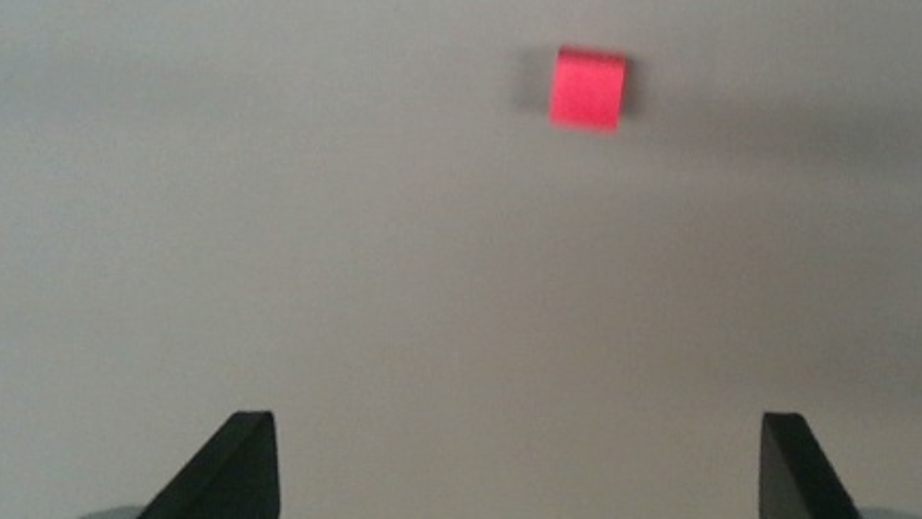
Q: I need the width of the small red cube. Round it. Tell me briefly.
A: About 3 centimetres across.
